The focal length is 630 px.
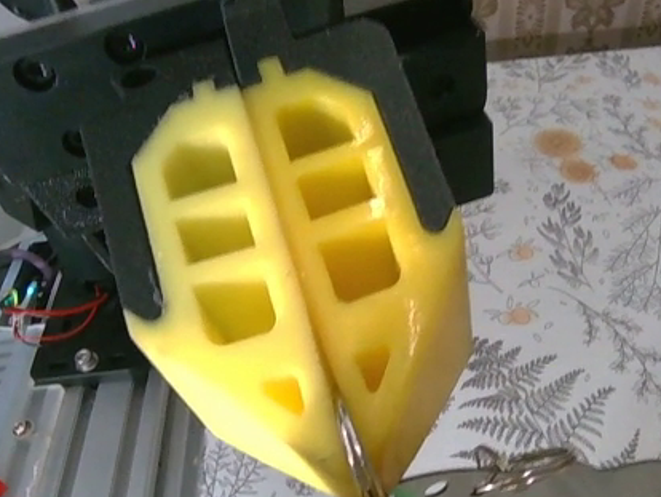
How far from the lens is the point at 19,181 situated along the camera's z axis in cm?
12.8

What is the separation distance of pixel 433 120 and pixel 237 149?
0.203ft

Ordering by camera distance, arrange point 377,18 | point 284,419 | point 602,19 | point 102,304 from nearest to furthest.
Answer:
1. point 284,419
2. point 377,18
3. point 102,304
4. point 602,19

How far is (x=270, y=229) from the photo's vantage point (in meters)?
0.093

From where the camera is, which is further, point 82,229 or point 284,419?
point 82,229

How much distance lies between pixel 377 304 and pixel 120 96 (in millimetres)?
62

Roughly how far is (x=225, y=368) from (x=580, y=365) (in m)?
0.313

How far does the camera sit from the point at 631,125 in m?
0.518

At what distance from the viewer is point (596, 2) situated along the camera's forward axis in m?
0.662

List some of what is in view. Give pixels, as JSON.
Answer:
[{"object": "keyring", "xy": [361, 467]}]

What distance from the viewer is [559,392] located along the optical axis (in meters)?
0.339

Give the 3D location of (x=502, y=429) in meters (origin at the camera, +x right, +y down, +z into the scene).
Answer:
(0.094, 0.098, 0.327)

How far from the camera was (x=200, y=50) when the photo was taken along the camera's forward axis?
0.115m

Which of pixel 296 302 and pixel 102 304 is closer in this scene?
pixel 296 302

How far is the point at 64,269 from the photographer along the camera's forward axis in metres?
0.436

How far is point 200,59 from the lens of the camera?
113 mm

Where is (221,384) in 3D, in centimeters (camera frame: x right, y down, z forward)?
(-1.5, 1.9, 8.7)

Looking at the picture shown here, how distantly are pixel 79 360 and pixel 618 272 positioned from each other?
1.132ft
